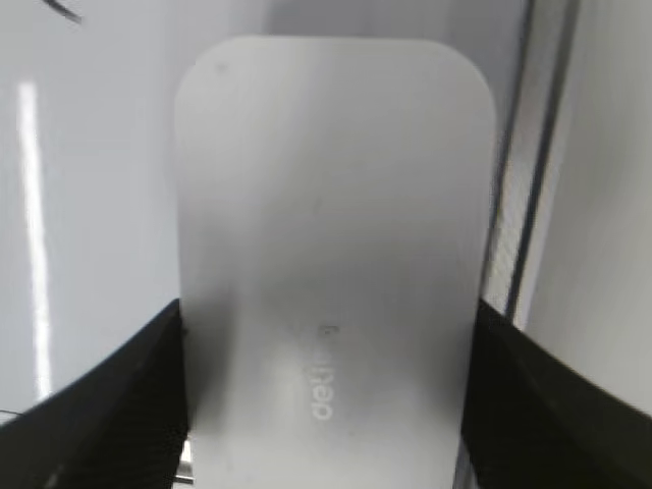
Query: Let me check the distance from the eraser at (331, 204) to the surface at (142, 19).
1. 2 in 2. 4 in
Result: 2
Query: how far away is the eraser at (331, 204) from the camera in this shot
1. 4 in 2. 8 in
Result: 1
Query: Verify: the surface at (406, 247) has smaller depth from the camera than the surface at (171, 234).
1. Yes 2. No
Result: 1
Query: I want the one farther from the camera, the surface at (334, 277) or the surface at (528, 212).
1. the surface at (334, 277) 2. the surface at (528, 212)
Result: 2
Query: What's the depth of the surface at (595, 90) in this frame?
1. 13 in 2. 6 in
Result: 2
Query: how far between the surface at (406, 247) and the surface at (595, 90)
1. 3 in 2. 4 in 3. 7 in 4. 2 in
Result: 2
